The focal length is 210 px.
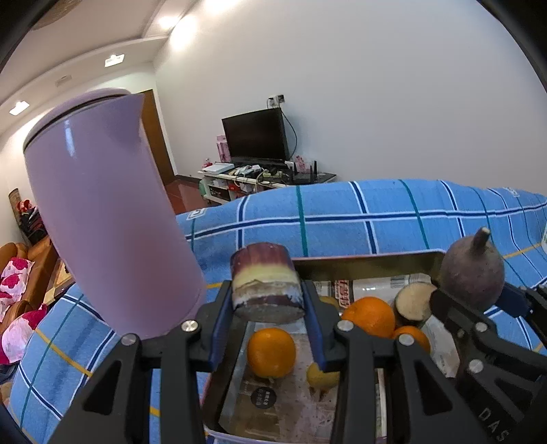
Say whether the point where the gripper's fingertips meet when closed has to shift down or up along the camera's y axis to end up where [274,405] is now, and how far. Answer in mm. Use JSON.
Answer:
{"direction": "down", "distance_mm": 90}

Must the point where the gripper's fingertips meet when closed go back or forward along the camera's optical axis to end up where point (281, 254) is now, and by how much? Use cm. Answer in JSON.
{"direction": "back", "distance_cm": 2.2}

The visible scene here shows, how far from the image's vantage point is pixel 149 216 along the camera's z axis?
0.496 feet

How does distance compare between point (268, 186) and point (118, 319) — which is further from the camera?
point (268, 186)

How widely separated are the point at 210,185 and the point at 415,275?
7.741ft

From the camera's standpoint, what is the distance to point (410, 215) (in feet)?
0.736

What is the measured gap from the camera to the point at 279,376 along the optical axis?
12.3cm

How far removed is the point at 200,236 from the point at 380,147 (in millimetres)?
1308

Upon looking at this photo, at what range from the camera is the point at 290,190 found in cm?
28.2

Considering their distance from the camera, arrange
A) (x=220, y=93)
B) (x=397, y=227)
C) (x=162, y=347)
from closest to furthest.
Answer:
(x=162, y=347) → (x=397, y=227) → (x=220, y=93)

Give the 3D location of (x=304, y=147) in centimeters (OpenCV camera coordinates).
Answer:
(29.4, -69.4, 156.9)

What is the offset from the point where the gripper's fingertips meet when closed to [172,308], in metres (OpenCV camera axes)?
(-0.090, 0.035, 0.043)

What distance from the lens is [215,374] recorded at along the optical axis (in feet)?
0.363

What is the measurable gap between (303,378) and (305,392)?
0.013m

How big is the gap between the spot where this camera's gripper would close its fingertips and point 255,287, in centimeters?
3.8

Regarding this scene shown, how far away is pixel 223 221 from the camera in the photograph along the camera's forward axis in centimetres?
27.4

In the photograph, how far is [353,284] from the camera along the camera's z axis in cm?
19.2

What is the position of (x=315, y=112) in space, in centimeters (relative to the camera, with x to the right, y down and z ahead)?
(34.7, -89.4, 132.9)

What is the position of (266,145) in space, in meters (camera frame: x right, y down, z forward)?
(-0.016, -0.749, 1.661)

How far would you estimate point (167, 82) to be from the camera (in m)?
2.592

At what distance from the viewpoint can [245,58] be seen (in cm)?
143.4

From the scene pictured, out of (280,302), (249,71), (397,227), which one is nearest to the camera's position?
(280,302)

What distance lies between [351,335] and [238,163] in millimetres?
2124

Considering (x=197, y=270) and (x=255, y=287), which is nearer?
(x=255, y=287)

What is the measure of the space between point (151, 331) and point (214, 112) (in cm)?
255.6

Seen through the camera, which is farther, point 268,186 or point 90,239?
point 268,186

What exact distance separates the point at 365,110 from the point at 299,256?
51.46 inches
